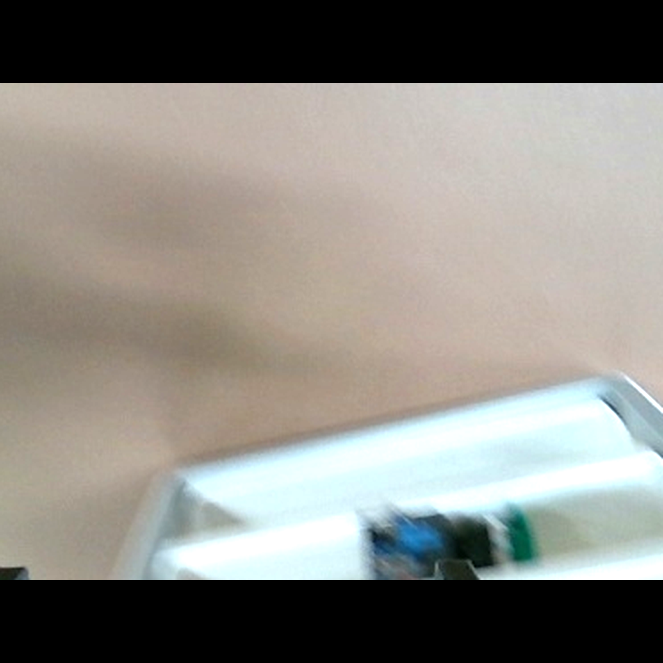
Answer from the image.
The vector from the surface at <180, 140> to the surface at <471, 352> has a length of 20.5 centimeters.
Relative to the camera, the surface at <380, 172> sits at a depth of 37.6 centimeters.
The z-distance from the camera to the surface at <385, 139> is 37.0 centimeters.
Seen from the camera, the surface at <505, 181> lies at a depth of 37.7 centimeters.
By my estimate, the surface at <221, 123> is 36.7 centimeters from the camera.
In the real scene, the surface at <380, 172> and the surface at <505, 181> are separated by 6.7 centimeters, point to point.
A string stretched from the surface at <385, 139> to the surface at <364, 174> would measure 2.2 centimeters.
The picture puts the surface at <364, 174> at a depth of 37.6 centimeters.
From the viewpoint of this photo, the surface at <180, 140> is 37.0 centimeters away.
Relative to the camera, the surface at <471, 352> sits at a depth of 41.2 centimeters.
